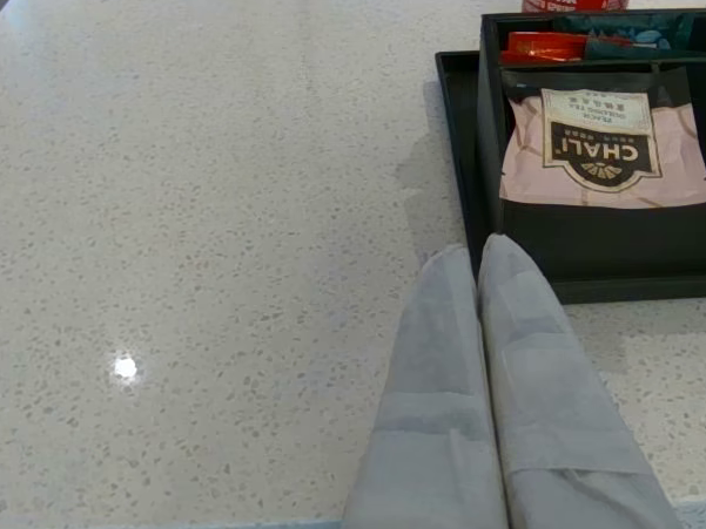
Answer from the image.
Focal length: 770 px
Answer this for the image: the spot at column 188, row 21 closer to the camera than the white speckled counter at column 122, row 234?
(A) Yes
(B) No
B
